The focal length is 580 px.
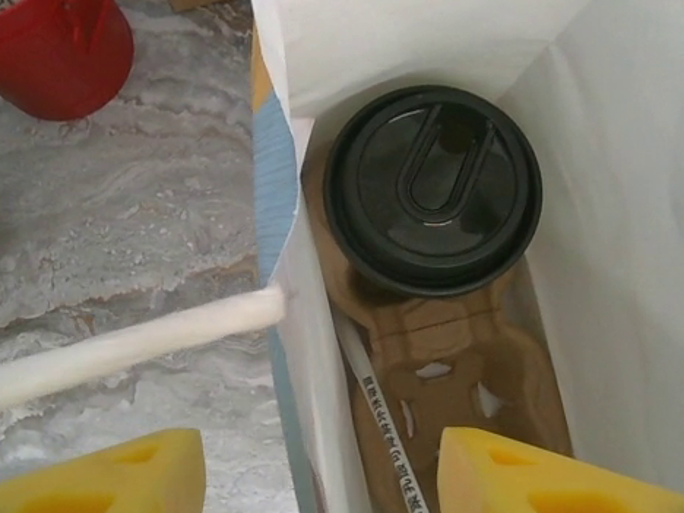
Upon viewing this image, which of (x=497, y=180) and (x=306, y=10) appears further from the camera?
(x=497, y=180)

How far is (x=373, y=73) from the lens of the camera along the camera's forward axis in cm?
21.8

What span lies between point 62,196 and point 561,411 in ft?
1.036

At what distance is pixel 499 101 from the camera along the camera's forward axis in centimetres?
28.0

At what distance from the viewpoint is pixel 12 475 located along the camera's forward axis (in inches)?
13.18

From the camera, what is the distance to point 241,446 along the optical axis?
34.1 cm

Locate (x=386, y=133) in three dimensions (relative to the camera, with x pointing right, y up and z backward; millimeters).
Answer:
(18, 49, -232)

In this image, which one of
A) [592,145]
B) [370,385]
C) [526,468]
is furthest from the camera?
[370,385]

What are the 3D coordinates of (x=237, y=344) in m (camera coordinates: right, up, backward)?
(-0.063, -0.053, -0.346)

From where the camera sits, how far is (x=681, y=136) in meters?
0.172

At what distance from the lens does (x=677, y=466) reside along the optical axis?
217 millimetres

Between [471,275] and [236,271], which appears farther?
[236,271]

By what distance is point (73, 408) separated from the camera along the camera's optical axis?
33.9 cm

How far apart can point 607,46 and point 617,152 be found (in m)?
0.037

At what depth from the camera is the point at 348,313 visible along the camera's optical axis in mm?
309

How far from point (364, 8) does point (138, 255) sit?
9.09 inches

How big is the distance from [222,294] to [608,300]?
0.695 ft

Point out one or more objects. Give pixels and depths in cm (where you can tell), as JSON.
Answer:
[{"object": "takeout coffee", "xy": [433, 190], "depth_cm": 23.1}, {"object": "brown cardboard holder", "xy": [465, 380], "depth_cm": 34.2}, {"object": "wrapped straw", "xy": [402, 471]}]
